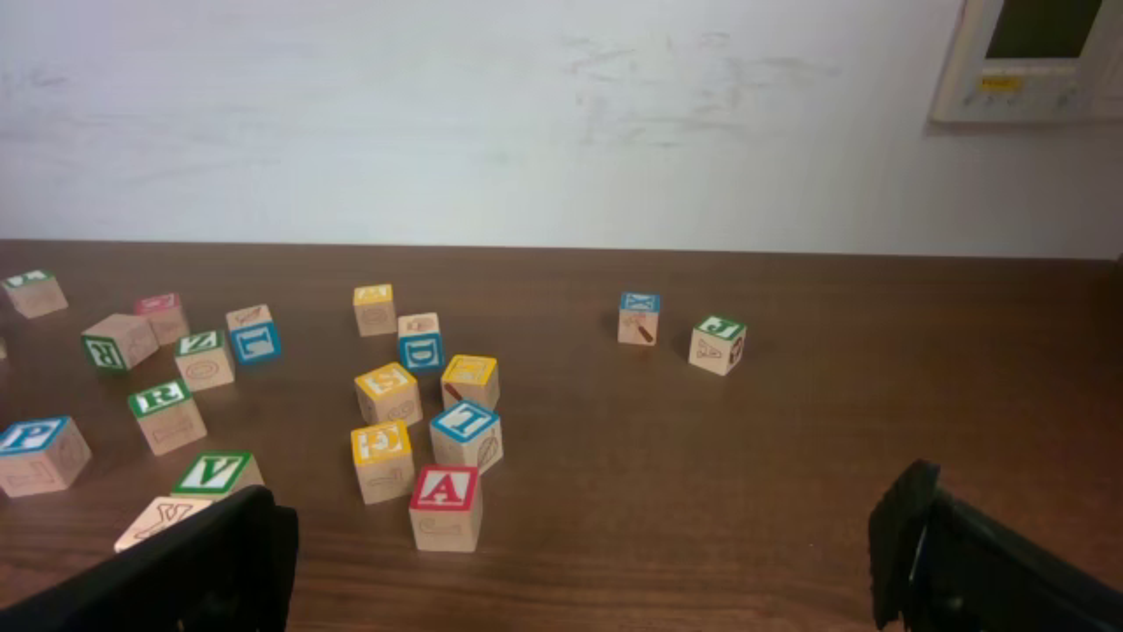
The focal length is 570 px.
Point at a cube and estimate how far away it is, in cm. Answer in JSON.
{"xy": [44, 450], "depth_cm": 31.2}
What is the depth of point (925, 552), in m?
0.083
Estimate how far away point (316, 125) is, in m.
0.579
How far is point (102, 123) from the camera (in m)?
0.589
